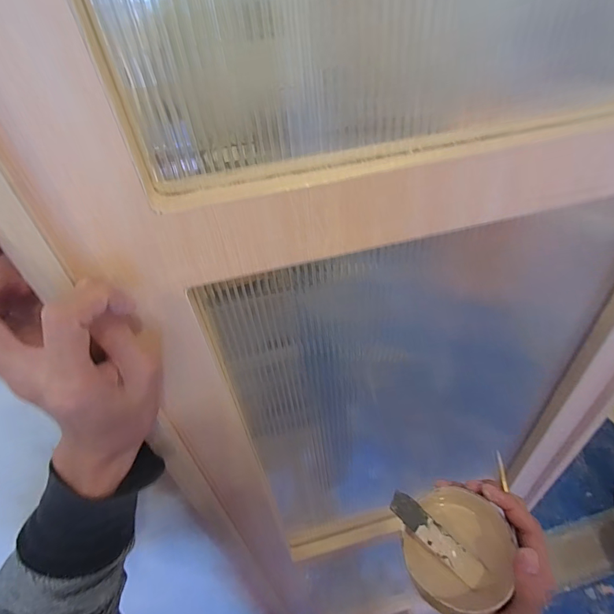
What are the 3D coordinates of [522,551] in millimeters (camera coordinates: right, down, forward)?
(158, 180, 271)

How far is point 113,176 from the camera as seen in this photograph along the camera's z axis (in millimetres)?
194

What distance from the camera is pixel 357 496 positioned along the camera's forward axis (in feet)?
5.027

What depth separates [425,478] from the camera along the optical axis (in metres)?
1.469

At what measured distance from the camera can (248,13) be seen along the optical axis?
2.924 ft

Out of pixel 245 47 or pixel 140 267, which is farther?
pixel 245 47

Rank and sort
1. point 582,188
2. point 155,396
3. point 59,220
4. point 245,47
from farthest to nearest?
point 245,47 > point 582,188 > point 155,396 > point 59,220

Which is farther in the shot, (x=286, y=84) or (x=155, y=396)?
(x=286, y=84)

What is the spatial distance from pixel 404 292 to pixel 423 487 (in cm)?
77.9

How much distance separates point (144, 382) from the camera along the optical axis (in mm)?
229

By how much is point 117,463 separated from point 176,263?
0.462 ft

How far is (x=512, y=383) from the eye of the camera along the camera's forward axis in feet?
4.108

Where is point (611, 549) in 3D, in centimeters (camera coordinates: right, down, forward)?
(117.8, 93.9, 143.0)

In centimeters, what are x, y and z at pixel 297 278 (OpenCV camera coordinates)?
(-3.6, -10.8, 139.7)

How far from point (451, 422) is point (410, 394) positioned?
18.4 cm

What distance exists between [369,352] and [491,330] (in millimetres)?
498

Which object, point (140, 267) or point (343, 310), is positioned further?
point (343, 310)

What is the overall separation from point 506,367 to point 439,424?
13.94 inches

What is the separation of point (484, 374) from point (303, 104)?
107.9cm

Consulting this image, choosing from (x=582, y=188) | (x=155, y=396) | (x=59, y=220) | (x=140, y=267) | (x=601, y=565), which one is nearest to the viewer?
(x=59, y=220)

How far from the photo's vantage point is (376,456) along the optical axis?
1557mm

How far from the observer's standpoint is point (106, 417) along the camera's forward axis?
21.4 centimetres

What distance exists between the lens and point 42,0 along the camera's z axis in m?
0.159
